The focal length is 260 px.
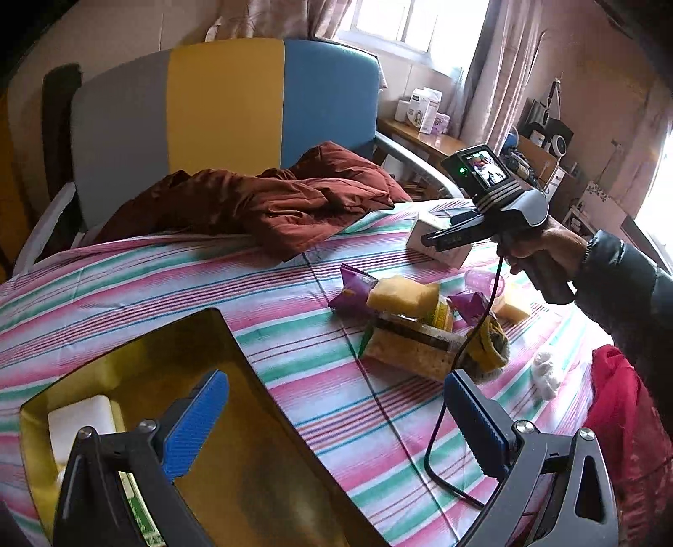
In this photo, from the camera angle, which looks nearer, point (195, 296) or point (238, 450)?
point (238, 450)

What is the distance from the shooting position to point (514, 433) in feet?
0.196

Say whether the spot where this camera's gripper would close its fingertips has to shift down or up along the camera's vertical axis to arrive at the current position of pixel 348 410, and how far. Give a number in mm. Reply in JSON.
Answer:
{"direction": "down", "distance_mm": 70}

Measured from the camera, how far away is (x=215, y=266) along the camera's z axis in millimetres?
300

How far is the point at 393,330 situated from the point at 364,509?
0.172m

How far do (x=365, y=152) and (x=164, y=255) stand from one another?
0.857 meters

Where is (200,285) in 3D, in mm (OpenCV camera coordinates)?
(-160, -10, 277)

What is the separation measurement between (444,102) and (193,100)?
137.7 cm

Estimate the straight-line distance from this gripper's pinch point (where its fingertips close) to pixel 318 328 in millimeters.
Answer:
141

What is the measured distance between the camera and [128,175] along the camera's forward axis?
563 mm

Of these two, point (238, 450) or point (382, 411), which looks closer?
point (238, 450)

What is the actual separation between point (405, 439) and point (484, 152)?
0.331 metres

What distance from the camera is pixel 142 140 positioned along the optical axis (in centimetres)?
52.1

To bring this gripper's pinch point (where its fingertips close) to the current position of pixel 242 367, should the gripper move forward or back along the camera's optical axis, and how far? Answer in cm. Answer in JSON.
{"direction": "forward", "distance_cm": 8.7}

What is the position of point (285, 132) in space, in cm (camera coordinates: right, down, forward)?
(-16.4, -53.6, 72.4)

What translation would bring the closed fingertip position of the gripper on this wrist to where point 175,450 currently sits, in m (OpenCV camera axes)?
(-0.051, 0.016, -0.070)

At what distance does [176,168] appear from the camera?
2.086 feet

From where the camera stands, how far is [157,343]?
0.185m

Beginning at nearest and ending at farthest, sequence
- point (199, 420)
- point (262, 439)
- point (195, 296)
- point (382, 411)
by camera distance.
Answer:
point (199, 420) < point (262, 439) < point (382, 411) < point (195, 296)

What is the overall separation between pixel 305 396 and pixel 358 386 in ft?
0.168

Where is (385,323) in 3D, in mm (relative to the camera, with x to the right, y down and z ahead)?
(50, 29, 253)

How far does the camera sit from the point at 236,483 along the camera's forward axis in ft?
0.518

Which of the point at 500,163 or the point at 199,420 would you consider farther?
the point at 500,163

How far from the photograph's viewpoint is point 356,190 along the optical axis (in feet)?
1.287

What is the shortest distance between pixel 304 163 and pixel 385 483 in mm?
671

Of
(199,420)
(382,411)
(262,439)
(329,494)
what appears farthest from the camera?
(382,411)

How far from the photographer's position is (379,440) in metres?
0.202
